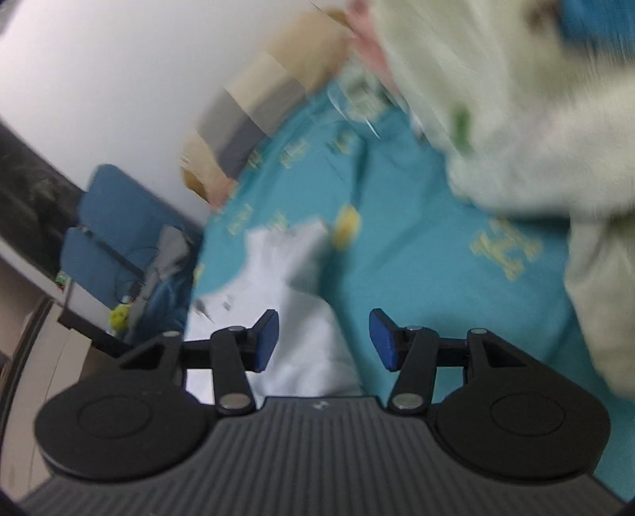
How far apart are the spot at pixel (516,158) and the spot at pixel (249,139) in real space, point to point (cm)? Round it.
77 centimetres
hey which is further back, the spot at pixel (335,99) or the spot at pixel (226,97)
the spot at pixel (226,97)
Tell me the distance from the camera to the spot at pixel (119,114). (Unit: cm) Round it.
91 centimetres
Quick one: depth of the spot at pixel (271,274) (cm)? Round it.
34 centimetres
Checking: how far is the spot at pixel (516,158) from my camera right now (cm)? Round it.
12 centimetres
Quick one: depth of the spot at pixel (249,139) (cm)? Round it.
78 centimetres
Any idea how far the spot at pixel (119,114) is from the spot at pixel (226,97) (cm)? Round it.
55 centimetres
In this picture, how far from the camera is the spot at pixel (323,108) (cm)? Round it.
65 centimetres
